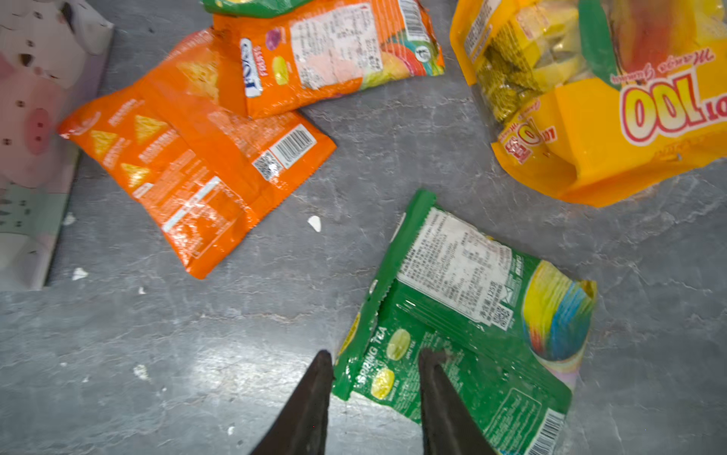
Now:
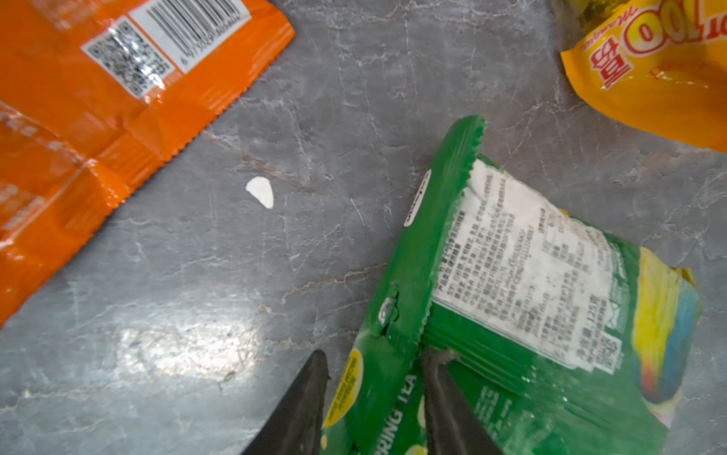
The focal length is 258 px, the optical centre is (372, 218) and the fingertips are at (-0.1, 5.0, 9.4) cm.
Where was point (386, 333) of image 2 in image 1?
[370, 298]
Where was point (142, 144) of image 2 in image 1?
[266, 200]
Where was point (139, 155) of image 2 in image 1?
[264, 205]
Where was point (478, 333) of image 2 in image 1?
[423, 298]
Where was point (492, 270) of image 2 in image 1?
[432, 263]
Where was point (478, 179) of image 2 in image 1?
[430, 216]
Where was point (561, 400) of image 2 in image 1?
[470, 341]
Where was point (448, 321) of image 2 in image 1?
[407, 292]
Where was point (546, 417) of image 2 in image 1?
[461, 350]
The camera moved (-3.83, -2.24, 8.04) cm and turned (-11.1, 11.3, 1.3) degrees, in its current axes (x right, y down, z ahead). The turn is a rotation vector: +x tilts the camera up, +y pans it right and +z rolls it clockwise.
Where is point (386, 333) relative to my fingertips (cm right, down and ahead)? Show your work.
Match in image 1: (370, 298)
Lens distortion: small
With the camera's turn undone = (370, 298) rotated by (11.1, -11.3, -1.3) degrees = (321, 247)
Parallax in y = 247 - 333 = -86 px
Pixels from centre = 247 - 218 = 29 px
Depth = (focal length * move down - pixels from centre * move ahead) / parallax = (258 * (-2.24) - 29 * 8.04) / (-86) = (-577.92 - 233.16) / (-86) = -811.08 / (-86) = 9.4 cm
Right of the camera: about 0.5 cm
Down from the camera: about 3.9 cm
From the fingertips = (right, down, depth) - fingertips = (0.5, 3.9, 9.4) - (-0.1, 5.0, 9.4) = (0.6, -1.1, 0.0) cm
Between the fingers? yes
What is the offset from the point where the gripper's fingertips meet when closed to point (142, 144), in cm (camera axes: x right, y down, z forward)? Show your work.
Match in image 1: (266, 200)
Lens distortion: small
With the camera's turn undone = (266, 200) rotated by (11.1, -11.3, -1.3) degrees = (194, 147)
Parallax in x = 194 - 142 = 52 px
Pixels from centre = 194 - 372 = -178 px
Depth = (focal length * move right - pixels from centre * move ahead) / parallax = (258 * (-3.83) - (-178) * 8.04) / 52 = (-988.14 - (-1431.12)) / 52 = 442.98 / 52 = 8.5 cm
Right of the camera: about -7.7 cm
Down from the camera: about -2.3 cm
From the fingertips = (right, down, depth) - fingertips = (-7.7, -2.3, 8.5) - (-0.1, 5.0, 9.4) = (-7.6, -7.3, -0.9) cm
Between the fingers? no
